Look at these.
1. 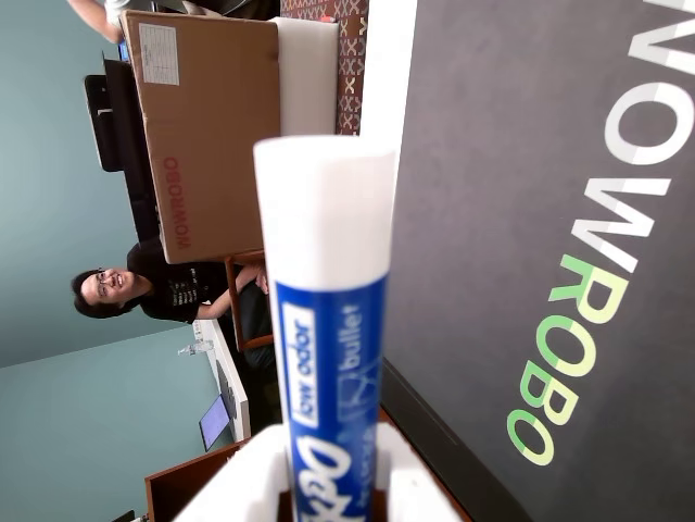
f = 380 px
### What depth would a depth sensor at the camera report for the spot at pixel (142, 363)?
roughly 248.8 centimetres

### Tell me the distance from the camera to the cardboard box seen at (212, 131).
roughly 62.9 centimetres

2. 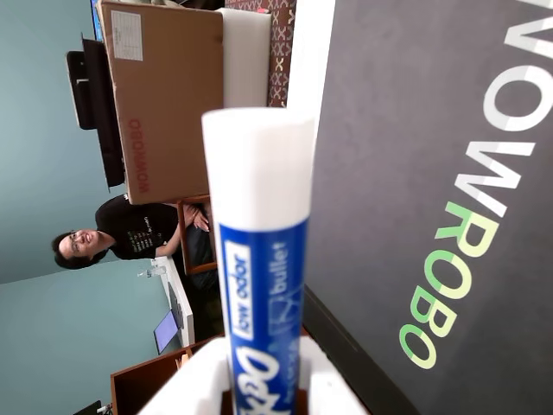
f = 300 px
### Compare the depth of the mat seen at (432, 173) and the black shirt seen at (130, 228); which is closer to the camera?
the mat

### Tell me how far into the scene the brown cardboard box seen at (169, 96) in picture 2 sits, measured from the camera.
roughly 62.3 centimetres

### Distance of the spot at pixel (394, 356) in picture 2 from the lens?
roughly 30.5 centimetres

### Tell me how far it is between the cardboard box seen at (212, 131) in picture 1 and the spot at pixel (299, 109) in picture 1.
roughly 15.4 centimetres

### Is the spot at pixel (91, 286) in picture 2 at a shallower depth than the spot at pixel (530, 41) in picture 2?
nope

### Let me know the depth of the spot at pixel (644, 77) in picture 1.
roughly 17.9 centimetres

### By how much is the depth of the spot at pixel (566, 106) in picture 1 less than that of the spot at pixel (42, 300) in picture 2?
207.9 centimetres

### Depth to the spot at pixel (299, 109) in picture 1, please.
roughly 66.6 centimetres

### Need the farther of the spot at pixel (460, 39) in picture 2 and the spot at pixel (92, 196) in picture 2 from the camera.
the spot at pixel (92, 196) in picture 2

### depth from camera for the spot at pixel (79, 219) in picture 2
roughly 256.8 centimetres

